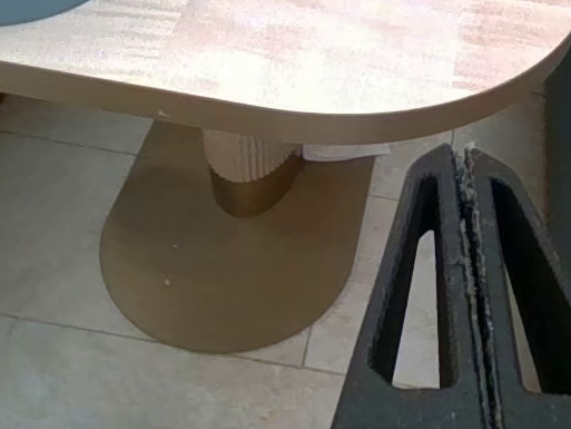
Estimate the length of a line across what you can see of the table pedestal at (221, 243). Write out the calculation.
True size ≈ 38.4 cm
Opposite edges: (106, 223), (351, 266)
Size in the image = √((351 − 106)² + (266 − 223)²) = 249 px
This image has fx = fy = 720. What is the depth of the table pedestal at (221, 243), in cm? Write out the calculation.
Depth = focal length × true size ÷ size in the image = 720 × 38.4 ÷ 249 = 111.0 cm
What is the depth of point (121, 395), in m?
0.956
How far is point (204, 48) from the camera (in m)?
0.327
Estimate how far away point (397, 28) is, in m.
0.347
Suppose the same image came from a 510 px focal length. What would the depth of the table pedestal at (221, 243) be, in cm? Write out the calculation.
Depth = focal length × true size ÷ size in the image = 510 × 38.4 ÷ 249 = 78.7 cm
